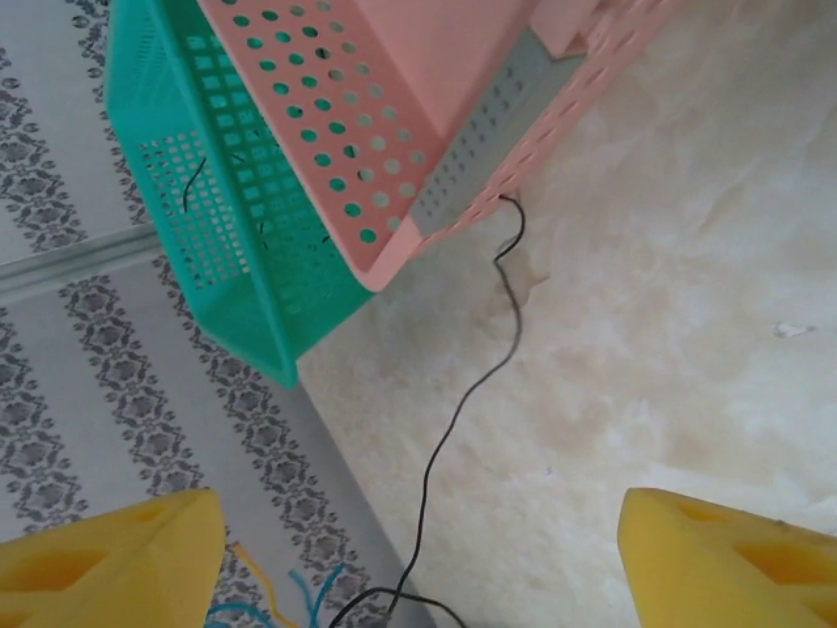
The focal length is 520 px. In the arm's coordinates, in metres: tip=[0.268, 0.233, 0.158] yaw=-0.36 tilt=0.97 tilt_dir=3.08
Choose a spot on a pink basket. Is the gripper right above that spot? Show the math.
Pink basket: at (364, 88)
Going straight down, the gripper lands at: (800, 253)
Error right in the image ≈ -0.208 m
Error up in the image ≈ 0.007 m
Image right, in the arm's axes = (cos(yaw), sin(yaw)) = (cos(-0.36), sin(-0.36)) = (0.936, -0.352)
Image up, in the arm's axes = (-sin(yaw), cos(yaw)) = (0.352, 0.936)
Move = error right × image right + error up × image up = -0.208 × (0.936, -0.352) + 0.007 × (0.352, 0.936) = (-0.192, 0.080) m
Target = tip + move = (0.268, 0.233) + (-0.192, 0.080) = (0.076, 0.313) m
Length of the move = √((-0.192)² + 0.080²) = 0.208 m
Lined up (within 0.02 m)? 0.208 ≥ 0.02, so no
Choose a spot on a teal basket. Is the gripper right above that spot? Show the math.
Teal basket: at (268, 284)
Going straight down, the gripper lands at: (800, 253)
Error right in the image ≈ -0.208 m
Error up in the image ≈ -0.089 m
Image right, in the arm's axes = (cos(yaw), sin(yaw)) = (cos(-0.36), sin(-0.36)) = (0.936, -0.352)
Image up, in the arm's axes = (-sin(yaw), cos(yaw)) = (0.352, 0.936)
Move = error right × image right + error up × image up = -0.208 × (0.936, -0.352) + (-0.089) × (0.352, 0.936) = (-0.226, -0.010) m
Target = tip + move = (0.268, 0.233) + (-0.226, -0.010) = (0.042, 0.223) m
Length of the move = √((-0.226)² + (-0.010)²) = 0.226 m
Lined up (within 0.02 m)? 0.226 ≥ 0.02, so no
